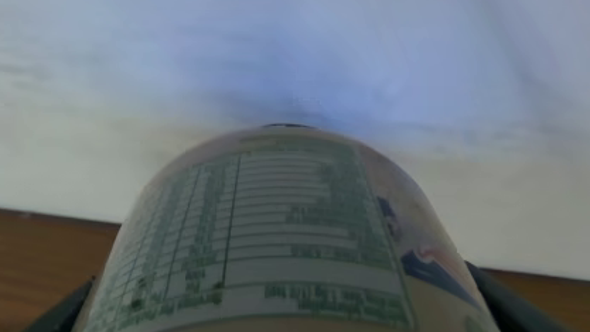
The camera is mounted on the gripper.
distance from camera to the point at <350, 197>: 73 millimeters.
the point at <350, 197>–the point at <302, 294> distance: 22 millimeters.
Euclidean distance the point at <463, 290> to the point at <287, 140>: 38 millimeters.
